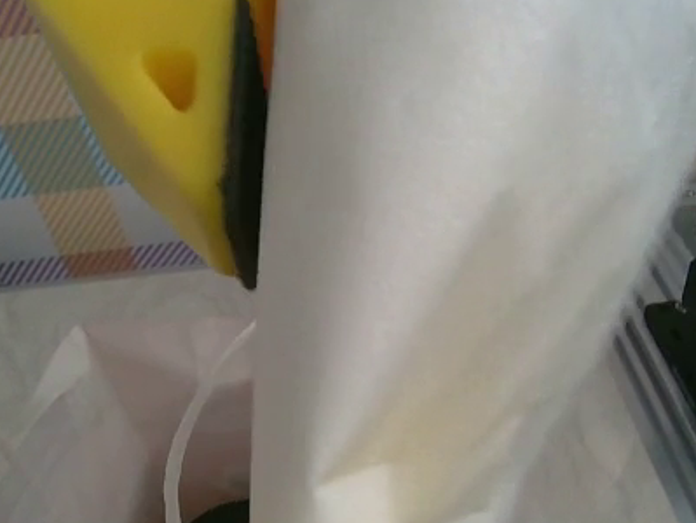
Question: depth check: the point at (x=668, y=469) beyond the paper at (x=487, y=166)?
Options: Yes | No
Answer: Yes

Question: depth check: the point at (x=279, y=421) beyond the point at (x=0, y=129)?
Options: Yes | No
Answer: No

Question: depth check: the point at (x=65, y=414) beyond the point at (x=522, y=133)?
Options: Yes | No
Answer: Yes

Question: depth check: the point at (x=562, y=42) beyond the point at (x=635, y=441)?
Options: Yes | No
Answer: No

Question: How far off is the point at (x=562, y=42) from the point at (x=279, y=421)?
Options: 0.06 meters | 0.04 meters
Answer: 0.04 meters

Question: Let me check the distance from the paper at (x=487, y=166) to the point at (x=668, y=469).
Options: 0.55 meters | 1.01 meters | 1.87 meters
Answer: 0.55 meters

